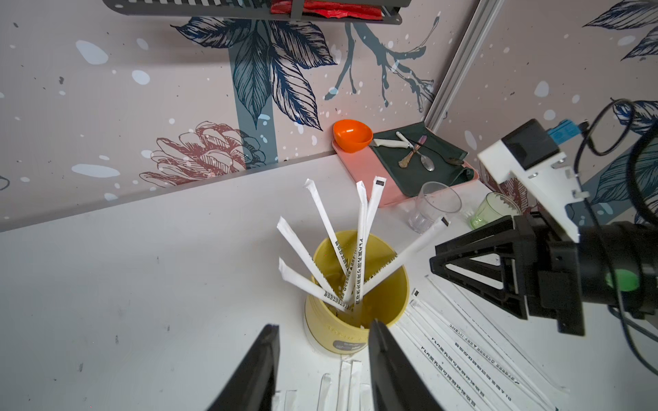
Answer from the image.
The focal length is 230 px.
The surface at <228, 144> appears at a camera distance of 55.0 cm.
The distance between the lens and the surface at <574, 58> is 50.8 cm.
The range from the camera to the surface at <345, 116> is 67.9 cm.
The surface at <196, 335> has a depth from the camera of 33.8 cm.
